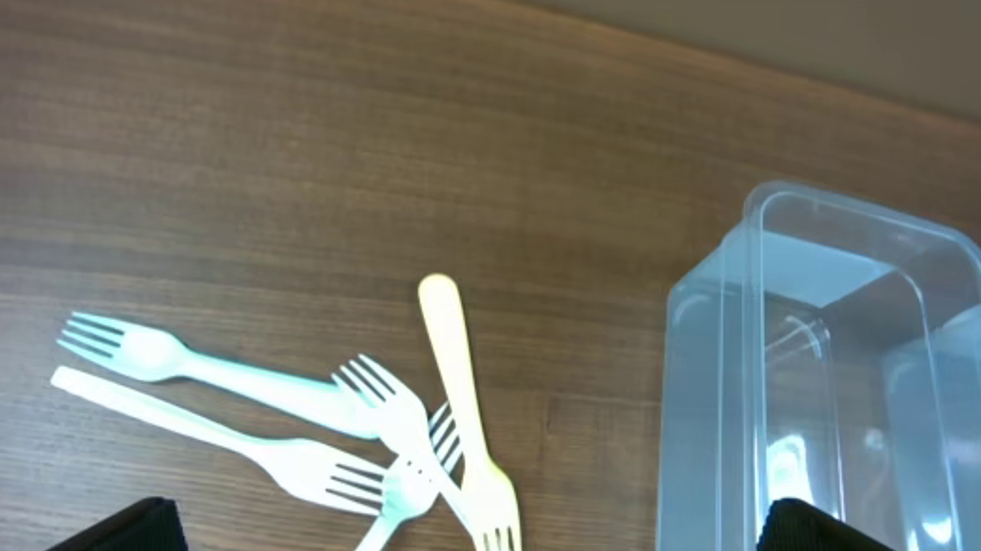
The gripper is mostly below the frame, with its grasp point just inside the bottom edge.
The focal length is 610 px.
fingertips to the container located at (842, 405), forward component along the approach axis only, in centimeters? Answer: 23.8 centimeters
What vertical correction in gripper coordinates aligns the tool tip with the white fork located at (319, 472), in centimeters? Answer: down by 12.7 centimeters
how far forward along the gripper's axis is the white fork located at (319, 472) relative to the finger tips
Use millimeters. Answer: 158 millimeters
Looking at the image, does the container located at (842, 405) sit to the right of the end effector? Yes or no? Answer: yes
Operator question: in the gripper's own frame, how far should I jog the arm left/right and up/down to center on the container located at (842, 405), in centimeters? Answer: right by 22.4 centimeters, then down by 14.2 centimeters
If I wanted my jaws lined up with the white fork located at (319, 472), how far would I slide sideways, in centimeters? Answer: left by 7.5 centimeters
